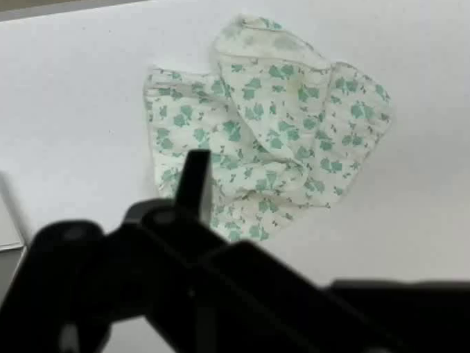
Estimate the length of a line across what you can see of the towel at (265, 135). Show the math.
Actual size ≈ 26.3 cm
Endpoints: (158, 65), (348, 189)
Size in the image = √((348 - 158)² + (189 - 65)²) = 227 px
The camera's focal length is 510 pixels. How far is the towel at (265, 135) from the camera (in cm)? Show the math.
Depth = focal length × actual size / size in the image = 510 × 26.3 / 227 = 59.1 cm
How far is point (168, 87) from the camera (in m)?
0.524
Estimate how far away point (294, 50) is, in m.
0.513
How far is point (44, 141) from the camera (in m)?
0.533
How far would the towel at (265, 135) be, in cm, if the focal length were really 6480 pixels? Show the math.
Depth = focal length × actual size / size in the image = 6480 × 26.3 / 227 = 750.8 cm
